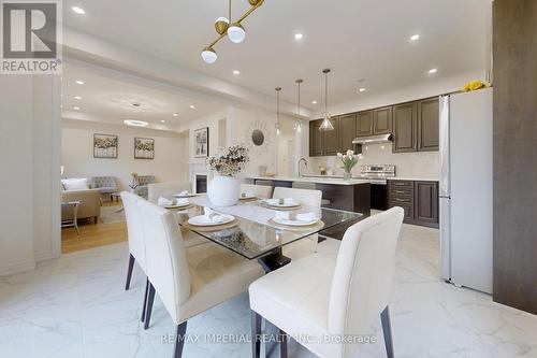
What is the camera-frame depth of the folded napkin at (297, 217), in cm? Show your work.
Edges: (273, 218), (319, 218)
Physical span across the line of sight ≈ 30.8 cm
Span in the image = 319 - 273 = 46 px
Focal length ≈ 220 px
Distance from the camera = focal length · physical span / span in the image = 220 · 30.8 / 46 = 147.3 cm
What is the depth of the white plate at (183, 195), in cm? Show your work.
Edges: (173, 196), (197, 194)
Physical span across the line of sight ≈ 27.9 cm
Span in the image = √((197 - 173)² + (196 - 194)²) = 24 px
Distance from the camera = focal length · physical span / span in the image = 220 · 27.9 / 24 = 255.8 cm
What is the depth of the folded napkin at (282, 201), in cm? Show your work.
Edges: (265, 202), (298, 202)
Physical span across the line of sight ≈ 31.1 cm
Span in the image = 298 - 265 = 33 px
Distance from the camera = focal length · physical span / span in the image = 220 · 31.1 / 33 = 207.3 cm
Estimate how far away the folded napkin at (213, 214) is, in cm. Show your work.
Edges: (203, 210), (221, 219)
Physical span across the line of sight ≈ 13.7 cm
Span in the image = √((221 - 203)² + (219 - 210)²) = 20 px
Distance from the camera = focal length · physical span / span in the image = 220 · 13.7 / 20 = 150.7 cm
